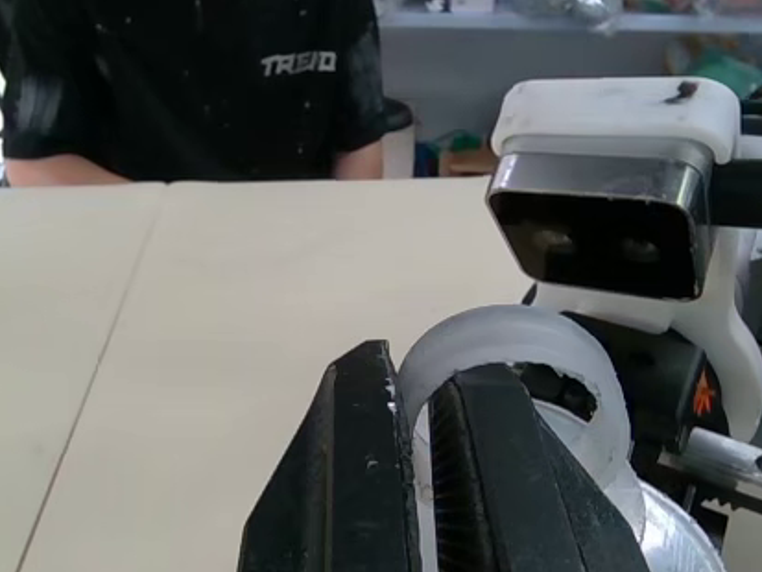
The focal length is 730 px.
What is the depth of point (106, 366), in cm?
45.5
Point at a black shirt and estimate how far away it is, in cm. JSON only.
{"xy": [189, 19], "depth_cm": 84.6}
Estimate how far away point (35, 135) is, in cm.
86.1
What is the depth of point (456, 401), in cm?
8.0
